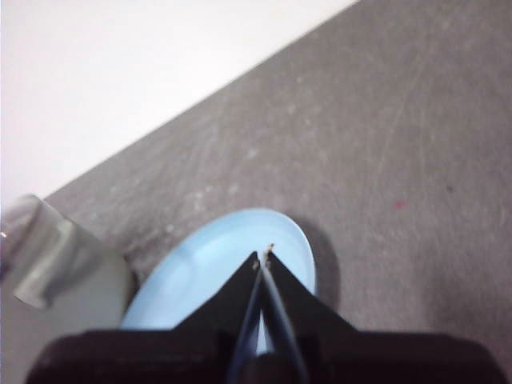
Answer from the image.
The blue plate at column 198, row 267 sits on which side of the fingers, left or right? Hmm, left.
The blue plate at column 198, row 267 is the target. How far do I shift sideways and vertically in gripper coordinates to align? Move the gripper 6.5 cm to the left and 13.3 cm down.
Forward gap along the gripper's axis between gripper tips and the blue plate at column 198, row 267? I'd say 19.8 cm.
